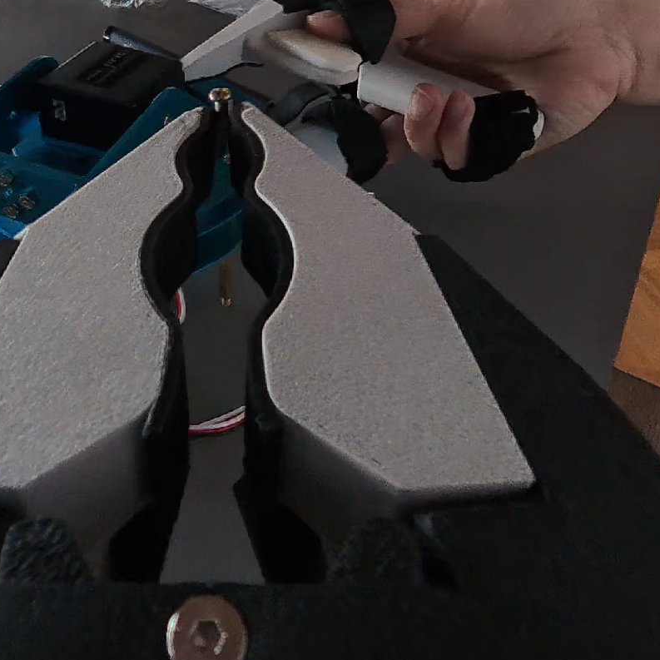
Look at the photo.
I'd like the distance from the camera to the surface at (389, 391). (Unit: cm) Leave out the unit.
7.9
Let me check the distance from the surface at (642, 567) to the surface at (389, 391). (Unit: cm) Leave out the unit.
2.6
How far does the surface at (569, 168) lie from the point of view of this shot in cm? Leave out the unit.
40.2
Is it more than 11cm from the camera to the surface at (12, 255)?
No
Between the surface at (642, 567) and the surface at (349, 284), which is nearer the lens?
surface at (642, 567)
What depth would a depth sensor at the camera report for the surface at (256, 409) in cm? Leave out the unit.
7.6
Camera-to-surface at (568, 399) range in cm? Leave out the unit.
8.1
